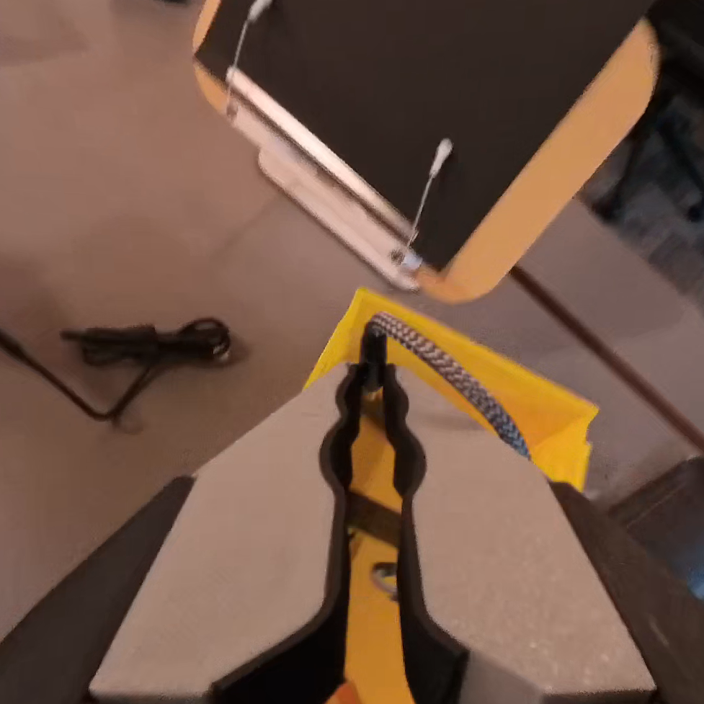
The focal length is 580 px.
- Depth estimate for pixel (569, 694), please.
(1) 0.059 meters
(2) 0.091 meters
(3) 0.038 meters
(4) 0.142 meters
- 1
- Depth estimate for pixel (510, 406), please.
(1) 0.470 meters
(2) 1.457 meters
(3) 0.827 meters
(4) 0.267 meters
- 1
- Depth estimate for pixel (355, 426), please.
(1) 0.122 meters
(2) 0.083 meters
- 1
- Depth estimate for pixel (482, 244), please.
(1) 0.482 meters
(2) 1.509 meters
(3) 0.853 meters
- 1
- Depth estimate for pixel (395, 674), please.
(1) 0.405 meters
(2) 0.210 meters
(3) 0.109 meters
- 1
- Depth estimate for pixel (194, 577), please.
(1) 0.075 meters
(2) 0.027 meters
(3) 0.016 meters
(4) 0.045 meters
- 1
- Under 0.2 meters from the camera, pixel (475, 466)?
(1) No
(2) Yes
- 2
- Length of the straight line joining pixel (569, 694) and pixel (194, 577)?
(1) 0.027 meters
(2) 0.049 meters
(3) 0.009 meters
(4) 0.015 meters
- 2
